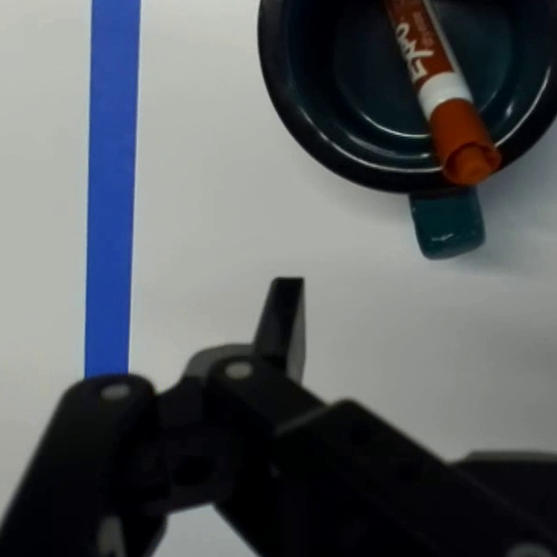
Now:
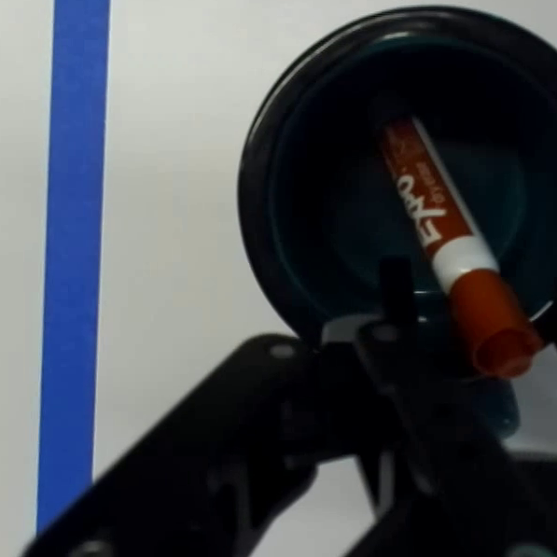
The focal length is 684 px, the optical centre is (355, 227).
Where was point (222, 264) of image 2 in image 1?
[243, 109]
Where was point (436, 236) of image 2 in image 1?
[422, 72]
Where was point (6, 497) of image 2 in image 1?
[57, 301]
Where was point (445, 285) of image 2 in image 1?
[427, 113]
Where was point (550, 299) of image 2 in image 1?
[513, 128]
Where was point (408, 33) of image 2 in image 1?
out of view
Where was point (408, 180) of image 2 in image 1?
[404, 27]
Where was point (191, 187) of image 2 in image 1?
[217, 37]
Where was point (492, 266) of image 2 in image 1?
[466, 97]
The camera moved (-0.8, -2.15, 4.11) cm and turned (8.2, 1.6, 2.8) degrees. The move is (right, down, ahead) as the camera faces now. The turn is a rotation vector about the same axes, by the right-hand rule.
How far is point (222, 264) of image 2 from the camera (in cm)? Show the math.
Same point in image 1: (243, 109)
Lens distortion: small
With the camera's turn undone = (243, 109) rotated by (-8.2, -1.6, -2.8) degrees = (222, 214)
Parallax in y = 214 − 264 = -50 px
Pixels from centre = 214 − 227 = -13 px
Depth = (focal length × move down − pixels from centre × move ahead) / parallax = (684 × (-2.15) − (-13) × 4.11) / (-50) = (-1470.6 − (-53.43)) / (-50) = -1417.17 / (-50) = 28.3 cm
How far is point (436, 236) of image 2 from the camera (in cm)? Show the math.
Same point in image 1: (422, 72)
Lens distortion: small
With the camera's turn undone = (422, 72) rotated by (-8.2, -1.6, -2.8) degrees = (396, 170)
Parallax in y = 170 − 236 = -66 px
Pixels from centre = 170 − 227 = -57 px
Depth = (focal length × move down − pixels from centre × move ahead) / parallax = (684 × (-2.15) − (-57) × 4.11) / (-66) = (-1470.6 − (-234.27)) / (-66) = -1236.33 / (-66) = 18.7 cm
